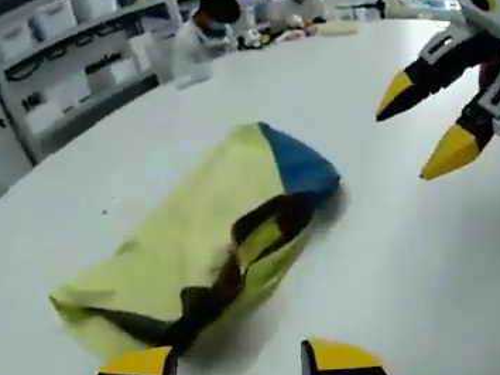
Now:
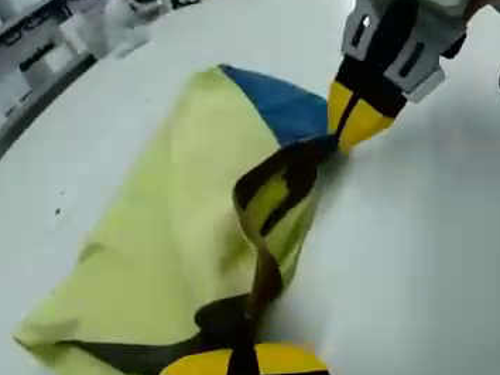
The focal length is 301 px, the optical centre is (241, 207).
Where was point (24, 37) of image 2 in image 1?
[95, 42]
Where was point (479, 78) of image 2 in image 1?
[483, 160]
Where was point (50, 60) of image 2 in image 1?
[114, 70]
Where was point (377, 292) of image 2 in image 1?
[335, 319]
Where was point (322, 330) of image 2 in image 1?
[286, 337]
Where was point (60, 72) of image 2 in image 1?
[121, 84]
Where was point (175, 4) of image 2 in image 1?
[240, 45]
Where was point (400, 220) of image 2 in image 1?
[369, 269]
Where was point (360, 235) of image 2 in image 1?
[335, 276]
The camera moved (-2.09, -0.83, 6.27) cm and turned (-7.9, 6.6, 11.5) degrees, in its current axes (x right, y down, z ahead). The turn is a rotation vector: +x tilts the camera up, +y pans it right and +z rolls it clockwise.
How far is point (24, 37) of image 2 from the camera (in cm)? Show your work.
Match in image 1: (95, 42)
Lens distortion: too large to triangulate
Depth by eye ≈ 175.1 cm
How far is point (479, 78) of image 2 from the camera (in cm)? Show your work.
Match in image 1: (483, 160)
Lens distortion: too large to triangulate
Depth by eye ≈ 23.1 cm
